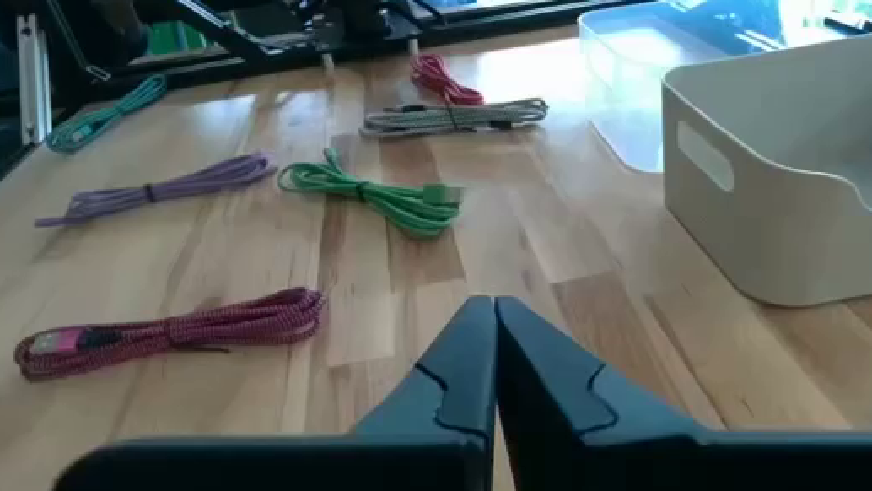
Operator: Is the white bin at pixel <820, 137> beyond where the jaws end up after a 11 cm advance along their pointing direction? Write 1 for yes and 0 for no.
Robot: 1
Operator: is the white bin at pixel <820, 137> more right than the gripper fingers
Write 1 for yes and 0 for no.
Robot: 1
